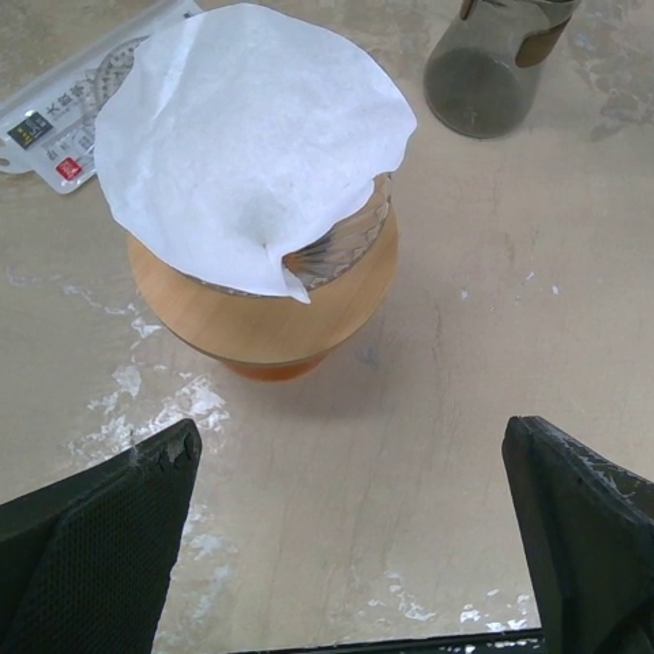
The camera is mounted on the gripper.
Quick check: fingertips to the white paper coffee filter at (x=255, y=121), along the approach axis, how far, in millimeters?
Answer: ~103 mm.
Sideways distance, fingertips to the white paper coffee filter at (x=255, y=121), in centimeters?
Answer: Left: 3.9 cm.
